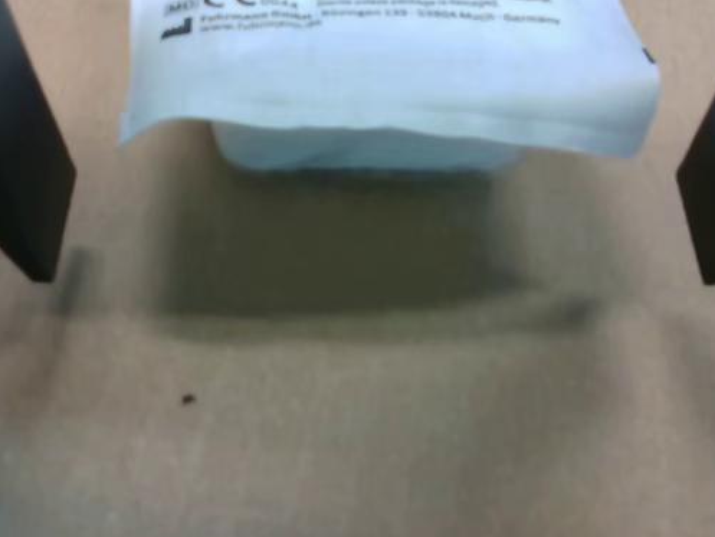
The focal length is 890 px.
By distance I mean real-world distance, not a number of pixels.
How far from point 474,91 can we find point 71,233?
0.197 ft

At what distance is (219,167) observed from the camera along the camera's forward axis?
0.139 metres

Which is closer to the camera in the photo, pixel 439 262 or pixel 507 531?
pixel 507 531

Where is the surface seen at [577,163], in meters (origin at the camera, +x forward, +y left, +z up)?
(0.150, -0.037, 0.018)

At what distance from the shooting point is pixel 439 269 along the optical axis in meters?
0.131

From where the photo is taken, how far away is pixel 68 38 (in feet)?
0.505

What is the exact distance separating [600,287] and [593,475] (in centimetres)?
3.1

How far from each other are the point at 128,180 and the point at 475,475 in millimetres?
68

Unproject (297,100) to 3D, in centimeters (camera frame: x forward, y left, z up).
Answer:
(10.9, 0.7, 2.1)

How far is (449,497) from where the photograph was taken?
0.357 ft

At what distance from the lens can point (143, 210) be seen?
13.2 centimetres

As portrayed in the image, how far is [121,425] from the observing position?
11.0cm

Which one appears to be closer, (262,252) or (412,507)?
(412,507)

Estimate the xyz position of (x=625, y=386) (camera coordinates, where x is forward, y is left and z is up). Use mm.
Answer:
(122, -37, -16)

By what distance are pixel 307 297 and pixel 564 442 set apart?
40 mm

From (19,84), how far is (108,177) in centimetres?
3.3

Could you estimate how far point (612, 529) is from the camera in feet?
0.357

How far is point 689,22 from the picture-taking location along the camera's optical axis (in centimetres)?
18.0

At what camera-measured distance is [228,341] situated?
0.390ft

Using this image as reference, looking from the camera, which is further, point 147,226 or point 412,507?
point 147,226

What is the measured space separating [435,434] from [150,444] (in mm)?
36
